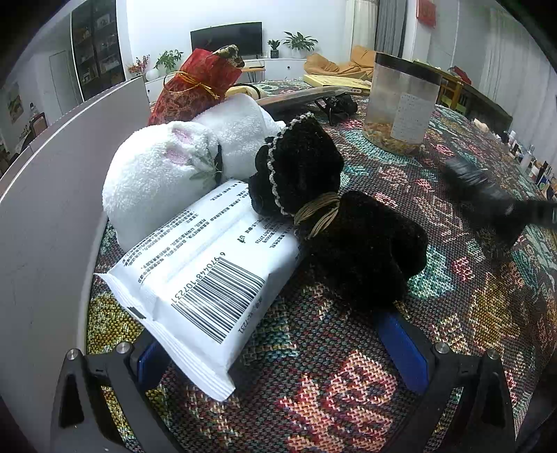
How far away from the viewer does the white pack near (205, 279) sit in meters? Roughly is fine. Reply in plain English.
0.09 m from the camera.
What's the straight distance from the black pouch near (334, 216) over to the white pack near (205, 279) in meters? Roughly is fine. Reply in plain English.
I get 0.06 m.
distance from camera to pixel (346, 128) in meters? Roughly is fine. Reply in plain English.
About 0.26 m from the camera.
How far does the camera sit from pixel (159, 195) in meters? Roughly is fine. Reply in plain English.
Around 0.10 m.
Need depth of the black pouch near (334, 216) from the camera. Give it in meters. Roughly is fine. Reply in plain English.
About 0.10 m.
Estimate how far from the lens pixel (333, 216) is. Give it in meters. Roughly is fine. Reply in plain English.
0.10 m from the camera.
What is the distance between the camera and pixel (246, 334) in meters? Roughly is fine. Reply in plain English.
Its depth is about 0.08 m.
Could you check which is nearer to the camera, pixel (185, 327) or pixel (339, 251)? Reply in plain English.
Pixel (185, 327) is closer.
